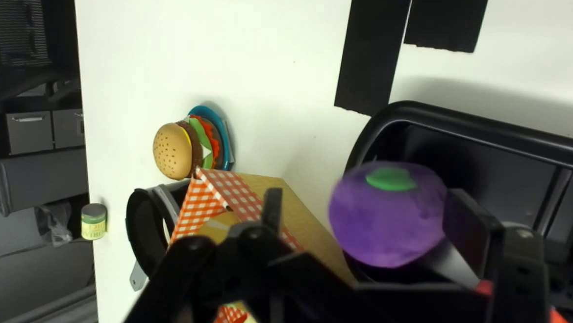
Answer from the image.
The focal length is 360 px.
Pixel <418, 46> and pixel <557, 25> differ in depth, and the closer of them is pixel <557, 25>.
Looking through the camera, pixel <330, 108> is about thirty-one centimetres away.
Of pixel <70, 236> and pixel <377, 148>, the camera is closer to pixel <377, 148>.
Pixel <18, 143> lies at roughly two hundred two centimetres from the camera.
A string stretched from pixel <515, 318> to pixel <557, 25> would measure twenty centimetres.
From the lens, pixel <515, 318> is about seven centimetres away.
